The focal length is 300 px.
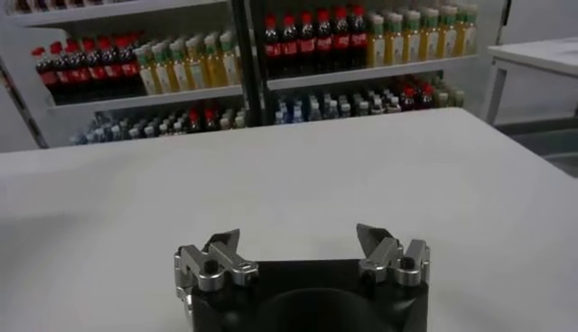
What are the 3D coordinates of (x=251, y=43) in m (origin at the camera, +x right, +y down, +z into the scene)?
(-0.154, -0.475, 1.125)

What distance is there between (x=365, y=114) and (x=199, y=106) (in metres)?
0.799

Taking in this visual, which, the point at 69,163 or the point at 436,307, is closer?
the point at 436,307

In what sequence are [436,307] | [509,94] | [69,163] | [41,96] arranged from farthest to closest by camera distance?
1. [509,94]
2. [41,96]
3. [69,163]
4. [436,307]

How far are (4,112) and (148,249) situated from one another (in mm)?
2382

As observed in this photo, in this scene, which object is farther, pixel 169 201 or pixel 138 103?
pixel 138 103

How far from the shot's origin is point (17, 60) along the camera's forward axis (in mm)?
1482

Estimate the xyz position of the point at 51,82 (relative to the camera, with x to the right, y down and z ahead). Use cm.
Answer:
(-103.7, -37.6, 128.0)

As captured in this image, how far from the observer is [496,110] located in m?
1.136

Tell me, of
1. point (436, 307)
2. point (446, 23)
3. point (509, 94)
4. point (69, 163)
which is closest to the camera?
point (436, 307)

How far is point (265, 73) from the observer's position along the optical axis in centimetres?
125.1

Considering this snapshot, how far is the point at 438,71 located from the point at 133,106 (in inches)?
58.21

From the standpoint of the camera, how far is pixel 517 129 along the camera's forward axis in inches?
79.88

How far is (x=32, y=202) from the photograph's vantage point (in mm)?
455

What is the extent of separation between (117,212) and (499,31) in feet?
4.448

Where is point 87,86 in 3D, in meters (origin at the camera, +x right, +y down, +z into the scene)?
(-0.894, -0.364, 1.293)

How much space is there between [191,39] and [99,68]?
40.6 cm

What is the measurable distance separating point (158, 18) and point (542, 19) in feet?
6.932

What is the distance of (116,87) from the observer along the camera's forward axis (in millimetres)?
1304

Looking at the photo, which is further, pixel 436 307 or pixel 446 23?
pixel 446 23

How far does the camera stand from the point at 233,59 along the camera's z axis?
1248 mm

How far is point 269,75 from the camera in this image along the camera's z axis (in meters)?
1.273

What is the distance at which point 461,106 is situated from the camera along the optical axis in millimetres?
1310
